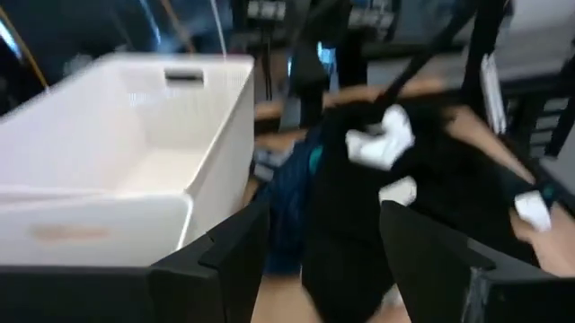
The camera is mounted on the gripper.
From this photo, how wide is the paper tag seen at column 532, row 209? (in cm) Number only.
4.0
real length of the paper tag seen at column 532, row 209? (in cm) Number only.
5.9
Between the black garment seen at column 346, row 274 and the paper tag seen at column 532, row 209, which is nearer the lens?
black garment
